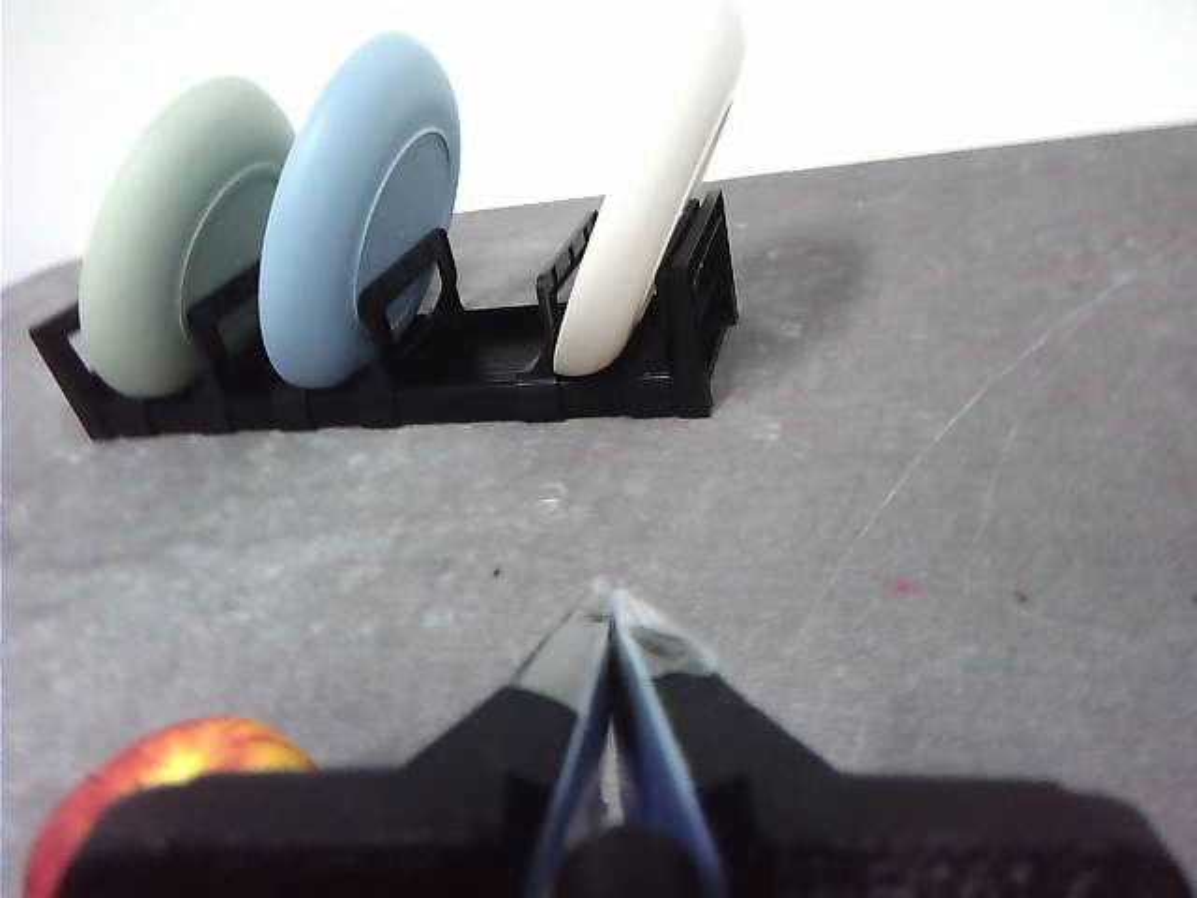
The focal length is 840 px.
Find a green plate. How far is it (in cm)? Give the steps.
Pixel: (178, 234)
Edges: (105, 383), (250, 83)
Size in the image = √((250 - 105)² + (383 - 83)²) = 333 px
Physical size ≈ 18.4 cm
Distance from the camera = focal length · physical size / size in the image = 840 · 18.4 / 333 = 46.4 cm
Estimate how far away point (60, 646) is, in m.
0.36
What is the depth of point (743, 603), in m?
0.31
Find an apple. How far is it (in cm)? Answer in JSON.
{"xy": [135, 764], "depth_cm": 21.5}
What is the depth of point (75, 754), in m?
0.31
